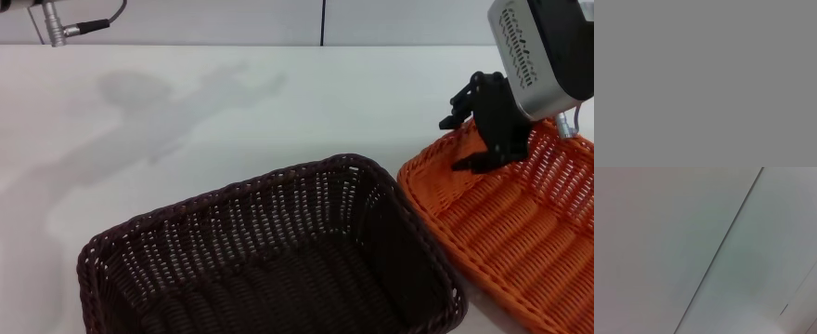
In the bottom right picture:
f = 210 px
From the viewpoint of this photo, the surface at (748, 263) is 16.7 inches away.
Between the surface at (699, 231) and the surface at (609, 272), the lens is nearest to the surface at (609, 272).
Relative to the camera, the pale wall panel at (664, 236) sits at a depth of 11.1 inches.
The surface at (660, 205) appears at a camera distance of 10.1 inches.
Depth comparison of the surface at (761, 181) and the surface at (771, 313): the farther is the surface at (771, 313).
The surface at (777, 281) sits 21.2 inches from the camera.
